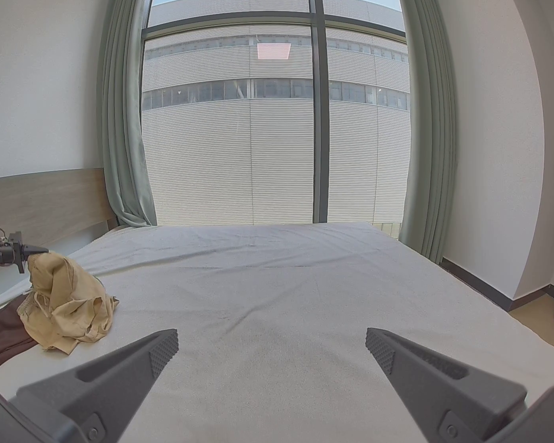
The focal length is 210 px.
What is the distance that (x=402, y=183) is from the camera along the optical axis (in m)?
1.500

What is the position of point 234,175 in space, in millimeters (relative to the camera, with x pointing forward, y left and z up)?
(1517, 319, 346)

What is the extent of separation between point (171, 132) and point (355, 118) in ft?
4.554

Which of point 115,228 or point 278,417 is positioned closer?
point 278,417

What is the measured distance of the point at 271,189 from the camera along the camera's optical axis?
156.6cm

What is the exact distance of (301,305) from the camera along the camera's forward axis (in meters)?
0.572

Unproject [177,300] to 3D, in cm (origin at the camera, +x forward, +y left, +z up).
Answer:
(57.9, 31.1, -24.7)

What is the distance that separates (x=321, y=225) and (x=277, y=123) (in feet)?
2.684

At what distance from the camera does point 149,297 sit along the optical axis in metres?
0.583

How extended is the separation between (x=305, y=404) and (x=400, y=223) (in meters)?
1.644

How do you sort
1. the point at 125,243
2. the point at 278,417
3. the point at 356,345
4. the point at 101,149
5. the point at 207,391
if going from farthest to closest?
the point at 101,149 > the point at 125,243 > the point at 356,345 > the point at 207,391 > the point at 278,417

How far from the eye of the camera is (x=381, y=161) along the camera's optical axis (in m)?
1.468

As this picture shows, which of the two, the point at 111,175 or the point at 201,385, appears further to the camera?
the point at 111,175

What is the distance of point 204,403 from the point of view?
0.278 meters

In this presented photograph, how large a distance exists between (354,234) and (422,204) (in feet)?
2.370

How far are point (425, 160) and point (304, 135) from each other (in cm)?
94.2

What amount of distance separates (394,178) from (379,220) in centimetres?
35.2

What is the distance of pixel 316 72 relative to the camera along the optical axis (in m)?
1.319

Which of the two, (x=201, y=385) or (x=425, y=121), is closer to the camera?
(x=201, y=385)

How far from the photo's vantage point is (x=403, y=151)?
57.00 inches

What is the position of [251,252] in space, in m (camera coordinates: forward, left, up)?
(0.962, 0.118, -0.145)

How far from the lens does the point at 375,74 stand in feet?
4.353

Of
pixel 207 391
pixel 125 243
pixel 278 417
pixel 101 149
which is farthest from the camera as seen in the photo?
pixel 101 149
